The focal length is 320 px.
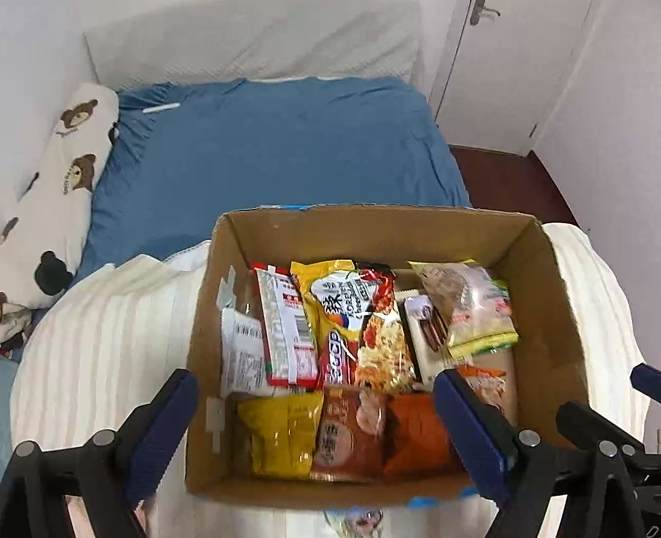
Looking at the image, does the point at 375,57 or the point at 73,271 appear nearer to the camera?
the point at 73,271

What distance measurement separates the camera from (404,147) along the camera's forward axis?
4.138ft

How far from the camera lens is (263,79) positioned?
4.882 ft

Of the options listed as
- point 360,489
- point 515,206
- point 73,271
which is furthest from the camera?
point 515,206

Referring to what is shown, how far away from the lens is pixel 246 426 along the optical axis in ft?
0.954

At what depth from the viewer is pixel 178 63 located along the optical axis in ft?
4.169

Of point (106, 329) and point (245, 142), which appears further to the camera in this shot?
point (245, 142)

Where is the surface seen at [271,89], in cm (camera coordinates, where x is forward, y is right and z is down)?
(142.4, -28.8, -91.2)

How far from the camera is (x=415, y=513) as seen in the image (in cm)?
25.1

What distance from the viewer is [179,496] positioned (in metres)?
0.253

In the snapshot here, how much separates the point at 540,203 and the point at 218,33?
212.9cm

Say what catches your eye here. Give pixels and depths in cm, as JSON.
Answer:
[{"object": "yellow packet", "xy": [281, 432], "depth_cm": 27.7}, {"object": "striped cream blanket", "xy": [105, 344], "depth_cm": 31.6}, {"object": "bed", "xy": [271, 149], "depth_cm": 121.8}, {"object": "noodle pack", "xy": [363, 323], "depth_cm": 32.9}]

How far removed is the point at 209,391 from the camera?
10.25 inches

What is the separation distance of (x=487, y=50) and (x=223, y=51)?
1484mm

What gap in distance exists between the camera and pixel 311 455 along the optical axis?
0.269 metres

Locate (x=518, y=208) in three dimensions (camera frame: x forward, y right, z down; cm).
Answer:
(170.0, 114.9, -38.1)

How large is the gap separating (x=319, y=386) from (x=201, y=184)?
100.2cm

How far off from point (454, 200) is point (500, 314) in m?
0.908
